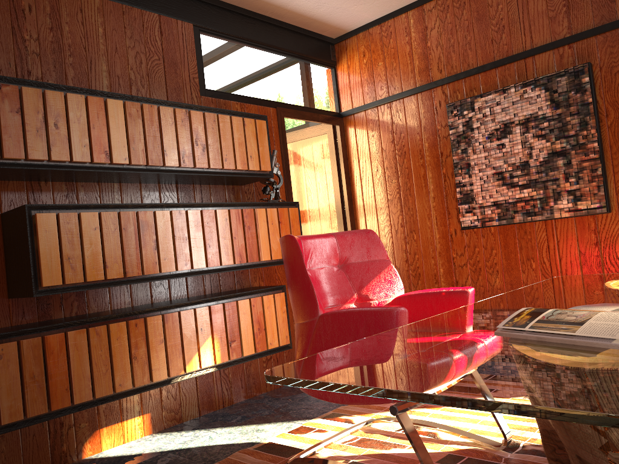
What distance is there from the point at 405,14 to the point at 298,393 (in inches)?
109

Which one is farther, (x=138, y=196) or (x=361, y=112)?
(x=361, y=112)

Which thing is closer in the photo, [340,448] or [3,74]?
[340,448]

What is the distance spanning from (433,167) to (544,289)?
75.5 inches

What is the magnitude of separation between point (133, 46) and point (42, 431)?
2.06 meters

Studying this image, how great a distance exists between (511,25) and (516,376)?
311 centimetres

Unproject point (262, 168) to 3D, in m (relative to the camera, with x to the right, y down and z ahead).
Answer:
(-0.28, -0.38, 3.23)

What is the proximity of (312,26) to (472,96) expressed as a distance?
1.36 metres

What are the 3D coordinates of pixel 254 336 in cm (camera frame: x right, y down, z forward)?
(-31, 59, 305)

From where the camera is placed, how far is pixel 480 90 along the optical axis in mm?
3563

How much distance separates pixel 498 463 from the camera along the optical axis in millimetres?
2025

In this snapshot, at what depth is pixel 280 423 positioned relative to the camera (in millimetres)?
2799

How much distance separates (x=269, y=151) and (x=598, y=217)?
6.49 feet

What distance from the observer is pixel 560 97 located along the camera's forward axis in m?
3.16

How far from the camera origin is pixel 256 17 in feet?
12.3

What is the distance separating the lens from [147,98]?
8.93 feet

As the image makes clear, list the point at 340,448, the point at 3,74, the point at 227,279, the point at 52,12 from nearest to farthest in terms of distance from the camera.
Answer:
1. the point at 340,448
2. the point at 3,74
3. the point at 52,12
4. the point at 227,279

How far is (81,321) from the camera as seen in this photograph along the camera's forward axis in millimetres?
2365

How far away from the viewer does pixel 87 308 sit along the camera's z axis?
2.69 meters

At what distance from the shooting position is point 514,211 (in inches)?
133

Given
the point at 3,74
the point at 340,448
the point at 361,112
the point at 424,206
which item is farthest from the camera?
the point at 361,112

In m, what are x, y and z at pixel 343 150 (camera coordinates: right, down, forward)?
(0.27, -0.65, 4.32)
